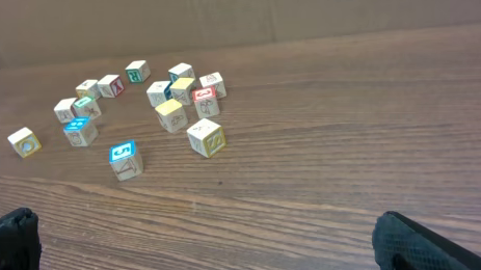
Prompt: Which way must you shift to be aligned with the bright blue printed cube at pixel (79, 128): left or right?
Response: left

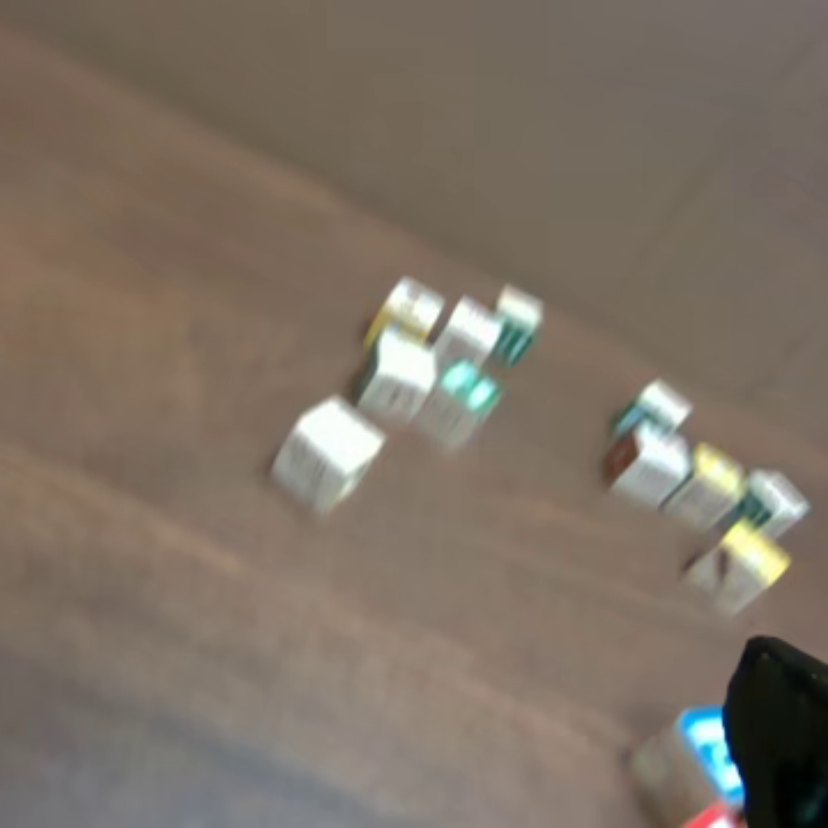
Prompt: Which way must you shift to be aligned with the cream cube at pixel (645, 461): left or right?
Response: right

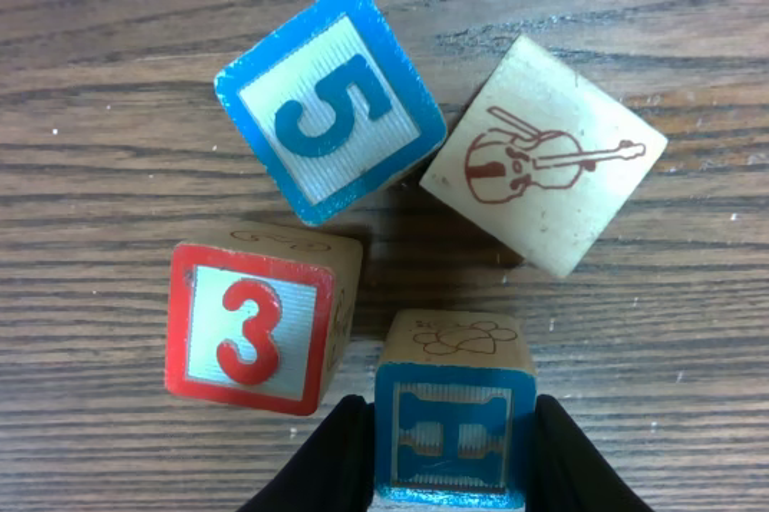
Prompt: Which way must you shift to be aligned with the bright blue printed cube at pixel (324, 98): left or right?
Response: left

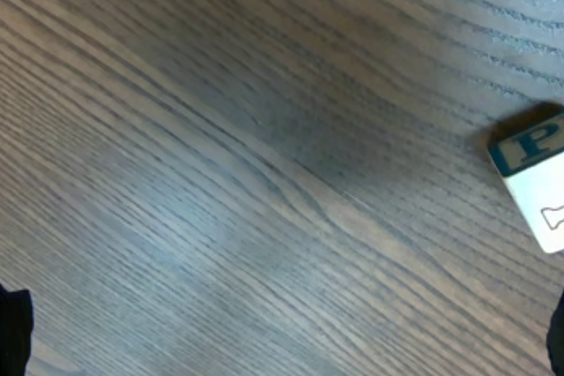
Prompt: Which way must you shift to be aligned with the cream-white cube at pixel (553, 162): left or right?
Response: right

